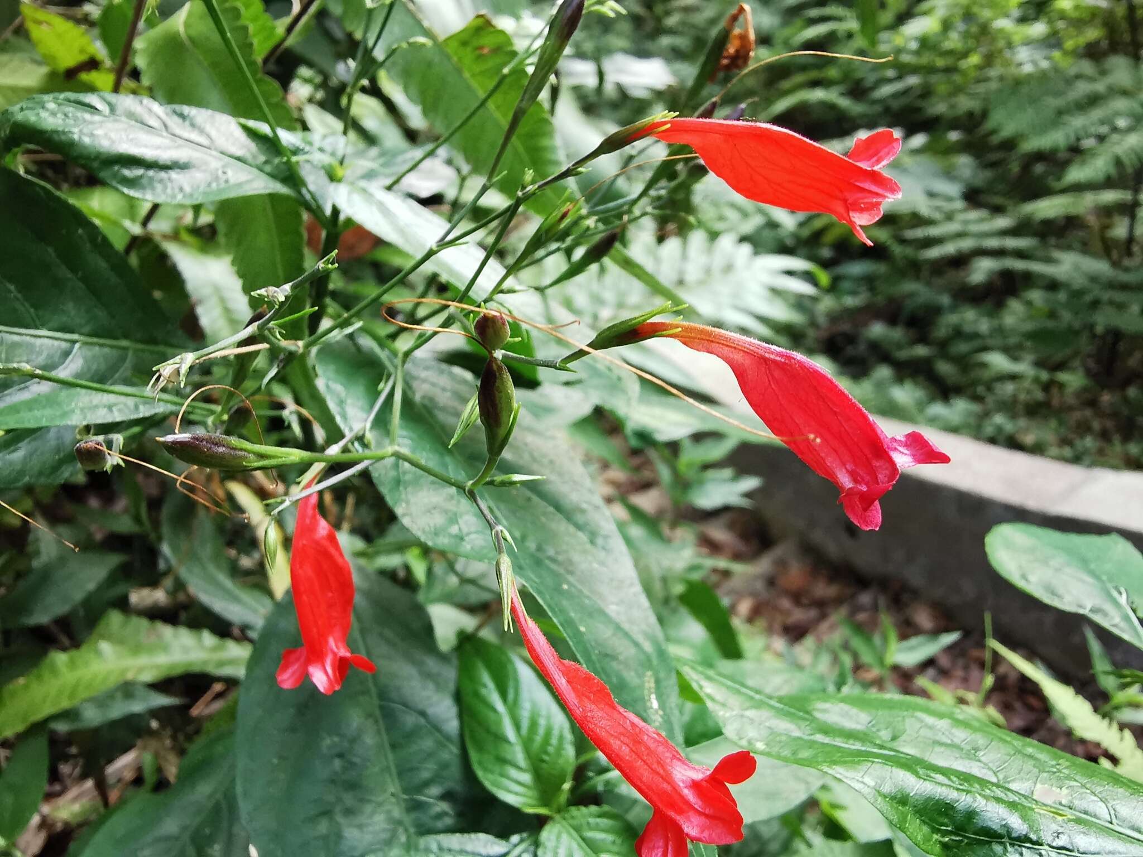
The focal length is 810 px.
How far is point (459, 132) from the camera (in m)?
0.165
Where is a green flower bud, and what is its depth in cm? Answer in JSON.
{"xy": [497, 406], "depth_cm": 10.5}
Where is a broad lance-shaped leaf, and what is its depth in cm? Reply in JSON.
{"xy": [528, 510], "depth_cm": 13.8}
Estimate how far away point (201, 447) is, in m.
0.101
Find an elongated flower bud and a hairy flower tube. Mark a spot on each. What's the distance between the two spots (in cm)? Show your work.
Elongated flower bud: at (224, 451), depth ≈ 10.4 cm
Hairy flower tube: at (812, 417), depth ≈ 11.6 cm
Gap across the image ≈ 7.9 cm
Depth gap = 11.6 - 10.4 = 1.2 cm
Straight-line distance = sqrt(gap across the image^2 + depth gap^2) = sqrt(7.9^2 + 1.2^2) = 8.0 cm
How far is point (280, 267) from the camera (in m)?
0.143
